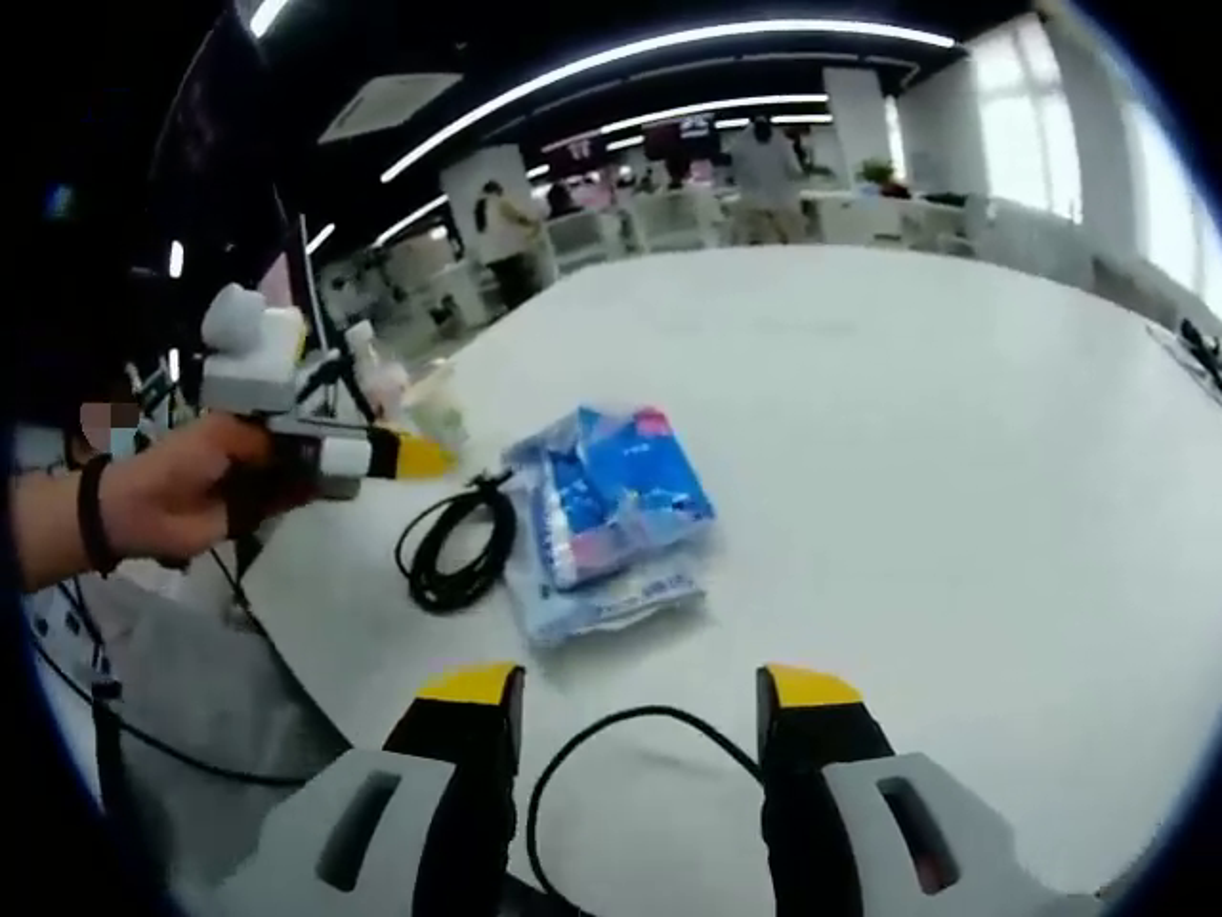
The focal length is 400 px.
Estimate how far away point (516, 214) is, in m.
2.60
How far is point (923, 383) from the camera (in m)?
0.32
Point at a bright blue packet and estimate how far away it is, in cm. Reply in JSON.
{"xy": [613, 486], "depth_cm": 26.0}
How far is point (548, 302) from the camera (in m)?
0.87
